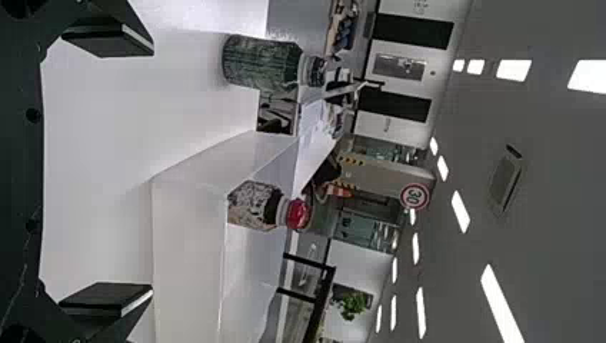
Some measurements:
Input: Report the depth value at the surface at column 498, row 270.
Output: 3.73 meters
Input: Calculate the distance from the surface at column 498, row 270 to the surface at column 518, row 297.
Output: 0.57 meters
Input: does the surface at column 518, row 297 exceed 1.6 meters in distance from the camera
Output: yep
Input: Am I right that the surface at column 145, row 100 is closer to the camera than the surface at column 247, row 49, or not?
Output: yep
